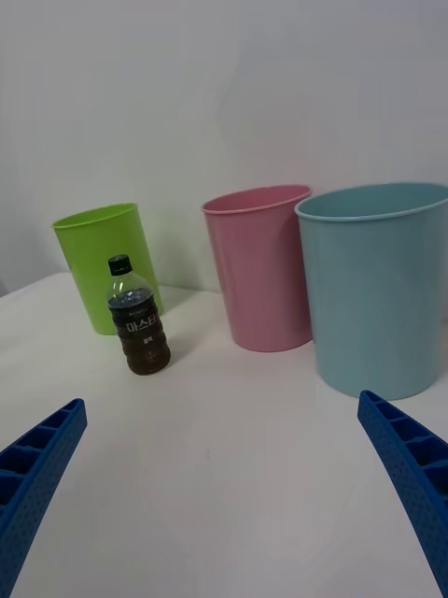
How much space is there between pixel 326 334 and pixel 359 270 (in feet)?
0.33

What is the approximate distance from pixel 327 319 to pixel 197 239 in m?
0.42

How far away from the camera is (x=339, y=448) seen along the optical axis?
14.88 inches

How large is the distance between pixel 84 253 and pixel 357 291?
0.47 metres

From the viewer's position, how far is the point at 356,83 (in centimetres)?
48.6

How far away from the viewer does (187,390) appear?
51.6 cm

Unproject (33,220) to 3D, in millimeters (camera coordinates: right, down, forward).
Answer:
(-582, -252, 1135)

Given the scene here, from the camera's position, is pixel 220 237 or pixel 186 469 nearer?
pixel 186 469

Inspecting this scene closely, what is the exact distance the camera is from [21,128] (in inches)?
37.43

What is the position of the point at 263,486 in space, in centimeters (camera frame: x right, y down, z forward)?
(4.2, 17.9, 35.4)

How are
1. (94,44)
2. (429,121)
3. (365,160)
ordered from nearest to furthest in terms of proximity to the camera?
(429,121) → (365,160) → (94,44)

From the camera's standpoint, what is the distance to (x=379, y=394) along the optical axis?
424mm

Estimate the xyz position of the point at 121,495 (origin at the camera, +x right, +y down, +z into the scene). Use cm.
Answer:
(-10.1, 19.9, 37.4)

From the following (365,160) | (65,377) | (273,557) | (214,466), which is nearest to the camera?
(273,557)

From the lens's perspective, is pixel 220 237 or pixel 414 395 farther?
pixel 220 237

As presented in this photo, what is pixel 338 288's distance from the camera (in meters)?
0.39

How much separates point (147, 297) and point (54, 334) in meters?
0.35

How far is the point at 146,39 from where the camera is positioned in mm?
632

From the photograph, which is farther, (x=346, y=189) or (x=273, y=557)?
(x=346, y=189)

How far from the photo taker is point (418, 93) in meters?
0.45

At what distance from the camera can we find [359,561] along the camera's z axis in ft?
0.92

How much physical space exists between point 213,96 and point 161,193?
23.2 cm

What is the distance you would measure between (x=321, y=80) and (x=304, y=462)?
0.50 metres
